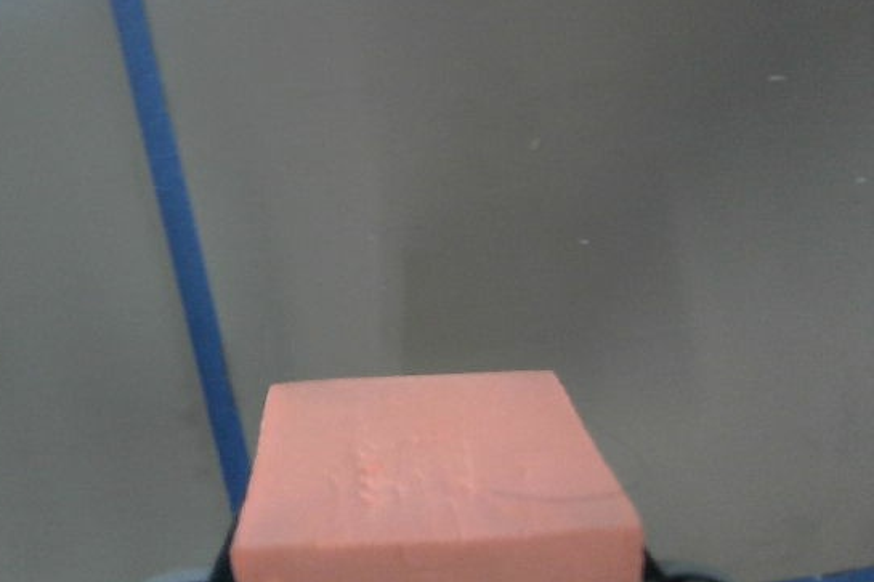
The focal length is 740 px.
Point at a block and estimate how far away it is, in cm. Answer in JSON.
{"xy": [419, 505], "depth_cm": 11.9}
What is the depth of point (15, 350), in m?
0.24
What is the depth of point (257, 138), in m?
0.23
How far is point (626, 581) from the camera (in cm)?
11.2
